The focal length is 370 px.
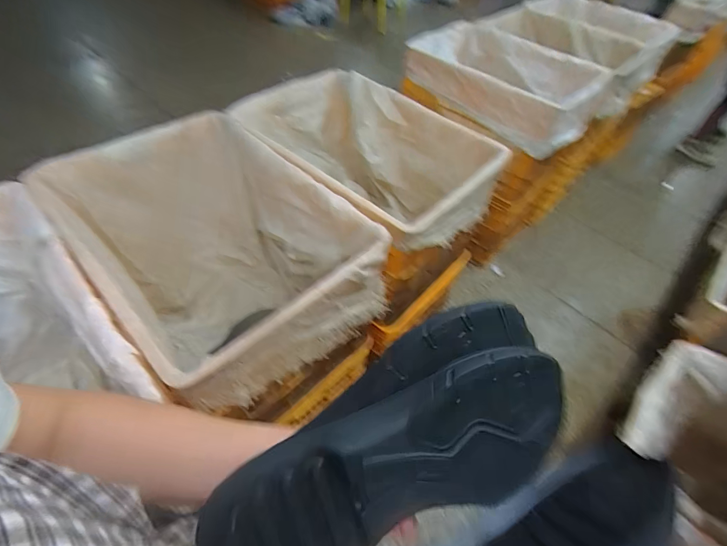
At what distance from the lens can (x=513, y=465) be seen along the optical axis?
260 mm

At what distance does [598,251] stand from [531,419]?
6.665ft

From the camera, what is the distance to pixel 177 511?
0.380 meters

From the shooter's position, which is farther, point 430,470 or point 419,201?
point 419,201

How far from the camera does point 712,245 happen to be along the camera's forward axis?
1.589 meters

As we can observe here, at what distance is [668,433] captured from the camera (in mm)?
1033

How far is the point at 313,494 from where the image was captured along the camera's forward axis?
0.702 ft

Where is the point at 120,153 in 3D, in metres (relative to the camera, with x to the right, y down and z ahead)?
(-0.598, -0.295, 0.915)

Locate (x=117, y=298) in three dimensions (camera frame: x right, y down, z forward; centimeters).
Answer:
(-40.2, 4.2, 60.8)

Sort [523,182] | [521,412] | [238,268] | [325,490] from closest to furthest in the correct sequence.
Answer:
[325,490]
[521,412]
[238,268]
[523,182]

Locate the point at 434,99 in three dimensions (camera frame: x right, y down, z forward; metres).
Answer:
(0.300, -0.732, 1.553)

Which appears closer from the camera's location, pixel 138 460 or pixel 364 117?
pixel 138 460

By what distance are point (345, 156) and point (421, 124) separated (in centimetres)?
28.6

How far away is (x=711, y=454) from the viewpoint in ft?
3.305

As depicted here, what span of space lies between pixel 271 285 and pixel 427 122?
709 millimetres

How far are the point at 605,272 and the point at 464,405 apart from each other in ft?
6.450

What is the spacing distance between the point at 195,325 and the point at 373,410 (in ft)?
2.765

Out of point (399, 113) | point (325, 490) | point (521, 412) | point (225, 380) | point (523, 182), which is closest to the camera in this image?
point (325, 490)

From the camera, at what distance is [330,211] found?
0.833m

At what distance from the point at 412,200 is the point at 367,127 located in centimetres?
27.9

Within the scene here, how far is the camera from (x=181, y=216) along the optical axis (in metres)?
1.080

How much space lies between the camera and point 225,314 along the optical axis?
1.069 meters

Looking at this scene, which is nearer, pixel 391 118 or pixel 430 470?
pixel 430 470
